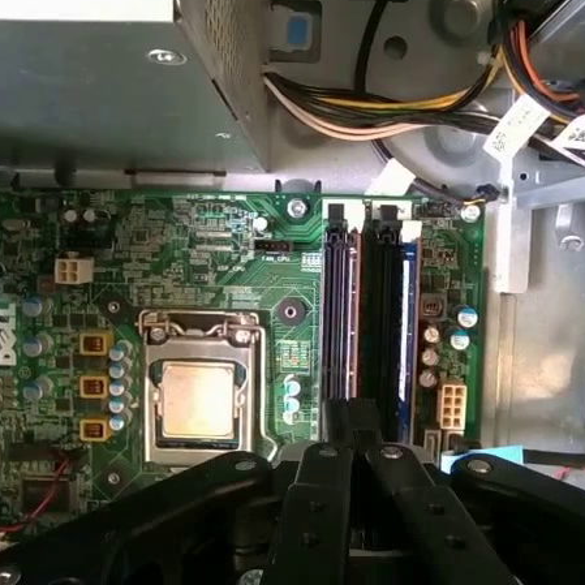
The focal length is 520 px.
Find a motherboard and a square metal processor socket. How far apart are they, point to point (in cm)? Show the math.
Motherboard: pixel (102, 340), depth: about 21.3 cm
Square metal processor socket: pixel (197, 405), depth: about 21.5 cm
Difference across the image: about 4.8 cm
Depth difference = 21.5 - 21.3 = 0.2 cm
Distance = sqrt(difference across the image^2 + depth difference^2) = sqrt(4.8^2 + 0.2^2) = 4.8 cm
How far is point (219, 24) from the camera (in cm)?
10.3
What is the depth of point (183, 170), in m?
0.219
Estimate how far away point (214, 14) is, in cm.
9.8
